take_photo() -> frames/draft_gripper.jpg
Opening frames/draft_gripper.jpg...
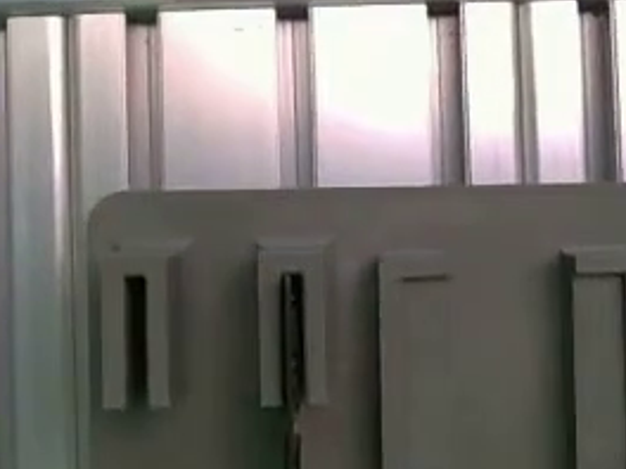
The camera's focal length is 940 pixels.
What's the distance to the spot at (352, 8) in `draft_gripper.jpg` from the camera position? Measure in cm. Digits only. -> 24.3
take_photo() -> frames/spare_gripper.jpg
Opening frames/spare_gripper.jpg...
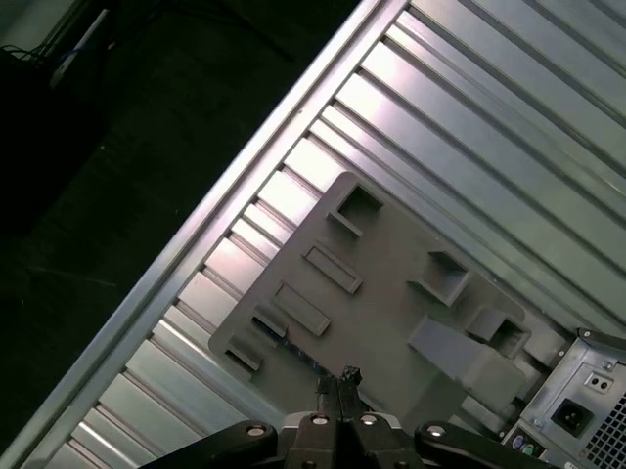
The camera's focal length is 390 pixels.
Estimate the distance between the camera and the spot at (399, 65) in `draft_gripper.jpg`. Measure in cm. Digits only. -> 24.4
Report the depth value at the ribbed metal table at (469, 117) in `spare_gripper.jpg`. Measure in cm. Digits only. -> 36.9
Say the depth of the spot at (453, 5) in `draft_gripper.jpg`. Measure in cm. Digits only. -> 24.6
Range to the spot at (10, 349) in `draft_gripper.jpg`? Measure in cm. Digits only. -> 24.7
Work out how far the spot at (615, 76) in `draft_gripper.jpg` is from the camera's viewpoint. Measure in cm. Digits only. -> 24.5
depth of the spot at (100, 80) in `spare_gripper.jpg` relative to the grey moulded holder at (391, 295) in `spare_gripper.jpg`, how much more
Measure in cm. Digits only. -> 80.3
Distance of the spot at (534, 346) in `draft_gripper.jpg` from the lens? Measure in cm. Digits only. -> 24.1
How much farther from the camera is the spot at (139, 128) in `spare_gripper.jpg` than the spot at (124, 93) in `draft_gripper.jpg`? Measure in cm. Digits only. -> 93.1
